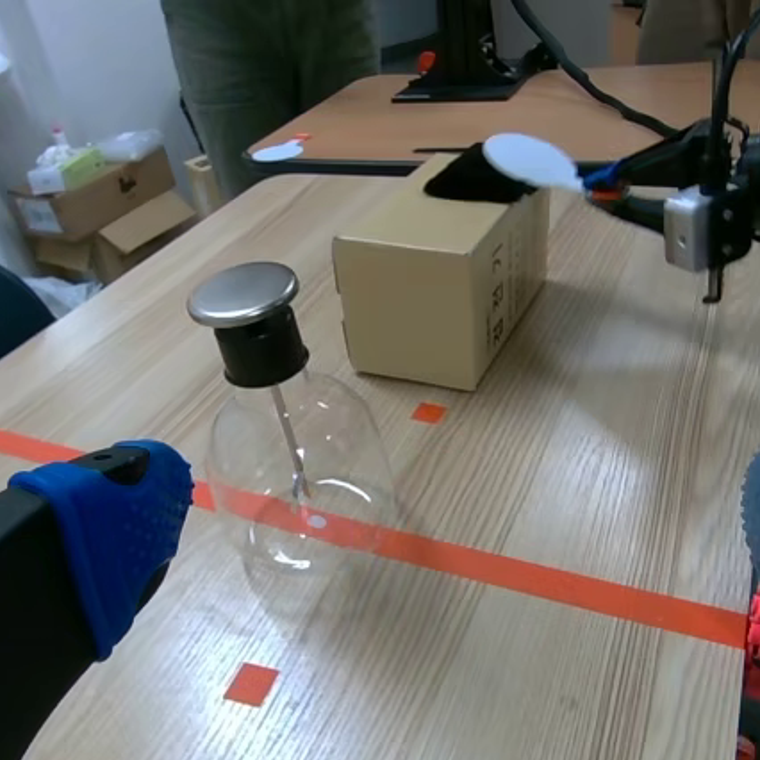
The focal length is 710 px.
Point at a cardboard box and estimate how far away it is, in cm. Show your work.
Location: (436, 275)
Edge pixels: (417, 381), (449, 202)
Size in pixels = √((449 - 417)² + (381 - 202)²) = 182 px
Actual size ≈ 12.4 cm
Depth = focal length × actual size / size in pixels = 710 × 12.4 / 182 = 48.4 cm
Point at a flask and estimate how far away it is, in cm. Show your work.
Location: (297, 468)
Edge pixels: (251, 262), (321, 574)
Size in pixels = √((321 - 251)² + (574 - 262)²) = 320 px
Actual size ≈ 16.0 cm
Depth = focal length × actual size / size in pixels = 710 × 16.0 / 320 = 35.5 cm
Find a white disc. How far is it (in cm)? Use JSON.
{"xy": [536, 161], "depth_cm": 49.6}
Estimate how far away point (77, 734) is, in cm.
32.0
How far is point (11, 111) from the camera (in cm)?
212.3
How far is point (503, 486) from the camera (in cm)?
41.5
